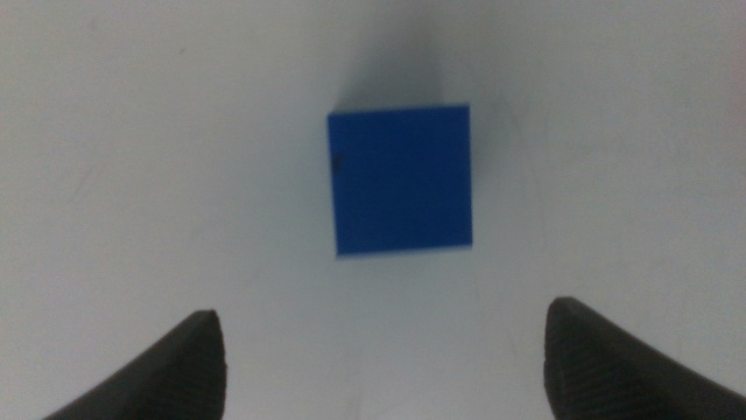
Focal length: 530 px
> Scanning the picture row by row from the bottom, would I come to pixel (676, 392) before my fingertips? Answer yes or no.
Yes
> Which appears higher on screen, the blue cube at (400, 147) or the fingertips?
The blue cube at (400, 147)
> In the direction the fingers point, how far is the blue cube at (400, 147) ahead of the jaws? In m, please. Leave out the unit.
0.076
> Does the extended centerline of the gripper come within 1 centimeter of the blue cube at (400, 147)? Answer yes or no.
No
